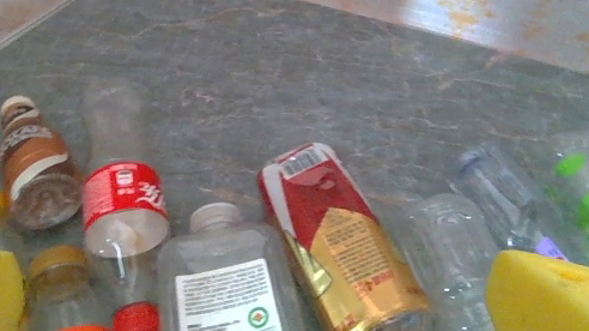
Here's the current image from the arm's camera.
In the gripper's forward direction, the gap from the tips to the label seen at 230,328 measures 0.121 meters.
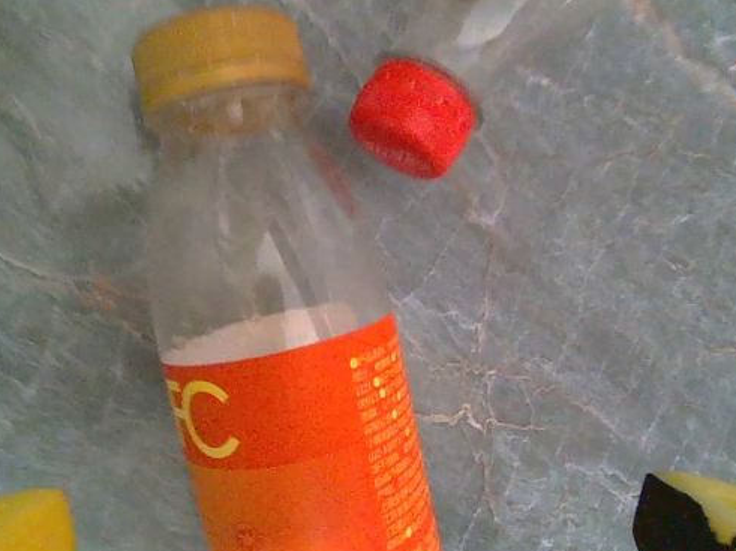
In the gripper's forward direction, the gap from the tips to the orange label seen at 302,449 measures 0.025 meters.
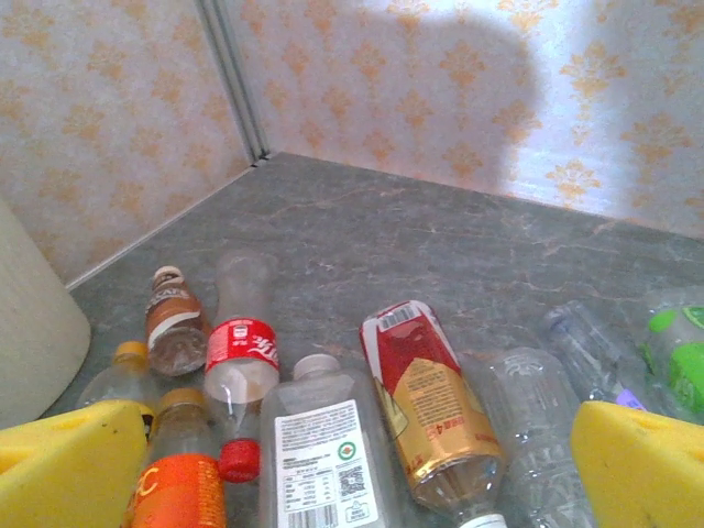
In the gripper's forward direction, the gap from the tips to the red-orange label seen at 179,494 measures 0.110 meters.
